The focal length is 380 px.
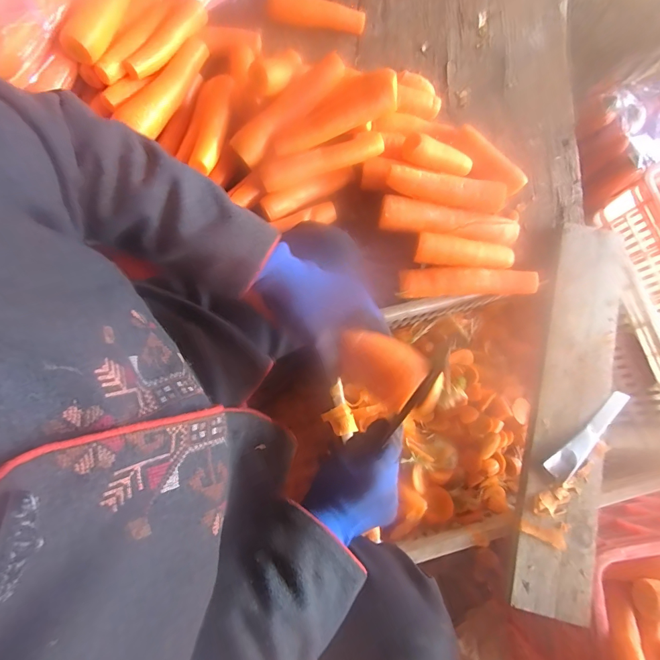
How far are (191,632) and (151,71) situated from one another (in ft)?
2.238

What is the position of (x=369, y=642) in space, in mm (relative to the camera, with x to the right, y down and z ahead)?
(37, 292, 351)

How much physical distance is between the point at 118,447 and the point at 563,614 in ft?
1.860

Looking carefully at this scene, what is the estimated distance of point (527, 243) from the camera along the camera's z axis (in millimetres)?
612

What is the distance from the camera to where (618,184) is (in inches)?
29.08

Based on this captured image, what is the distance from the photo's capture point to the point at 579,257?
591 mm

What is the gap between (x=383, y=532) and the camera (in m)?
0.543

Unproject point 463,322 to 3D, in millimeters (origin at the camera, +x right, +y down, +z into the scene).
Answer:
(239, -13, 675)

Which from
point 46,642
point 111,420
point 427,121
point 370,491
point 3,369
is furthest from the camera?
point 427,121

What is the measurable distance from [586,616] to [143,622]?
1.781ft

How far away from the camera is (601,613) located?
479mm

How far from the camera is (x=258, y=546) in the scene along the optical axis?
32.5 cm

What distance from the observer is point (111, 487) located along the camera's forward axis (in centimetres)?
20.0

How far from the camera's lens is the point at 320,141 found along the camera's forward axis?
546 mm

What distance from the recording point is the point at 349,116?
53.0 centimetres

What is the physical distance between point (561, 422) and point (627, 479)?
0.499ft

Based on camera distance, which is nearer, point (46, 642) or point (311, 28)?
point (46, 642)

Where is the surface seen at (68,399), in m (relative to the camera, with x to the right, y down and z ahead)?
(-0.136, 0.036, 0.195)

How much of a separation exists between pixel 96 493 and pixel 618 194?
0.944m

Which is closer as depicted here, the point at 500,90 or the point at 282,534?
the point at 282,534

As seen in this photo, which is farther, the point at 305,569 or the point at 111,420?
the point at 305,569

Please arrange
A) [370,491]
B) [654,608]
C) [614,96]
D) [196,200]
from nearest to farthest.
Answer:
1. [196,200]
2. [370,491]
3. [654,608]
4. [614,96]

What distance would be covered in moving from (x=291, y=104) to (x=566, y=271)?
0.492 metres
